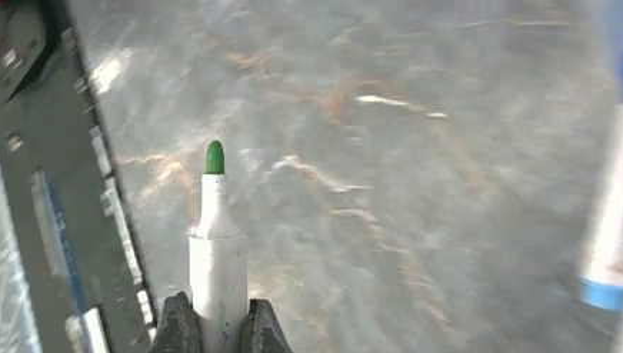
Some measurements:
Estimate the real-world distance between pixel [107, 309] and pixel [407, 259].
18.8 centimetres

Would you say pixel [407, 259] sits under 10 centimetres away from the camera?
No

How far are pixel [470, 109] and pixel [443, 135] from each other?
1.2 centimetres

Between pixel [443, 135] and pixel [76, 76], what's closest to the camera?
Pixel [443, 135]

